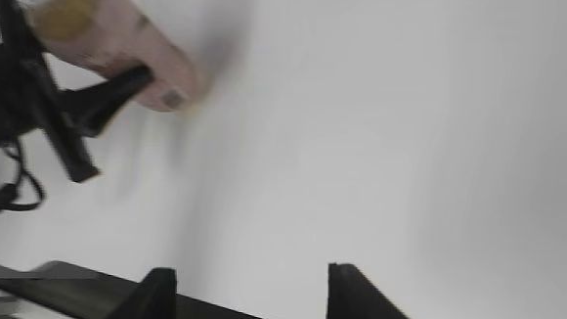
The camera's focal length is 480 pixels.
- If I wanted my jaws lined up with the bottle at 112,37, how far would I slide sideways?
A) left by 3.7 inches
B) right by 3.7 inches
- A) left by 3.7 inches
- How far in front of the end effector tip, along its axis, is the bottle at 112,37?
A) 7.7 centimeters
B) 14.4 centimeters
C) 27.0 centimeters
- C) 27.0 centimeters
